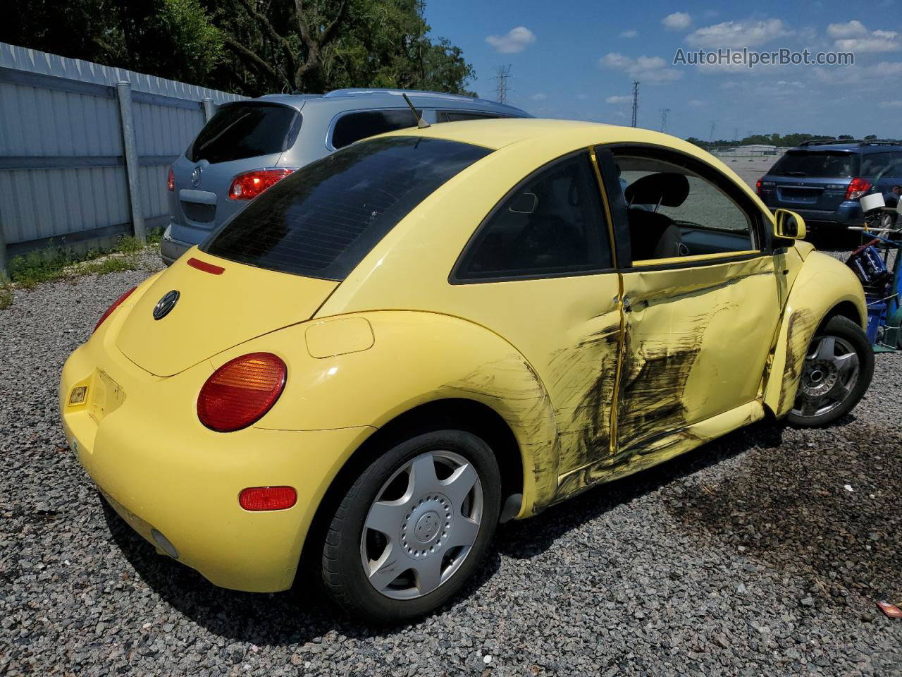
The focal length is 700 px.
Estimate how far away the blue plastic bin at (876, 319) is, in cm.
522.7
